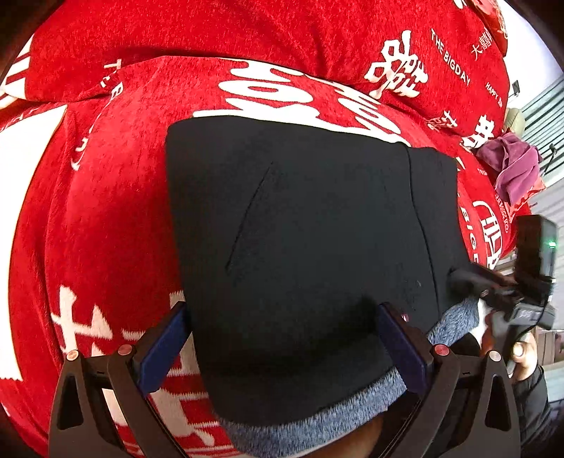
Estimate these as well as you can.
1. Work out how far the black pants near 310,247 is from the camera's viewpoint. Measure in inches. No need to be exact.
Around 5 inches
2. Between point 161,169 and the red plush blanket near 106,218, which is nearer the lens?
The red plush blanket near 106,218
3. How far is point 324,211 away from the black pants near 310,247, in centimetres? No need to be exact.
Around 2 centimetres
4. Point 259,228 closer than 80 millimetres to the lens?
No
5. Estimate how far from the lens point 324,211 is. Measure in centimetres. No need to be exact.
Around 12 centimetres
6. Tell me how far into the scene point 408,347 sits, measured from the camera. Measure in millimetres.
Around 71 millimetres
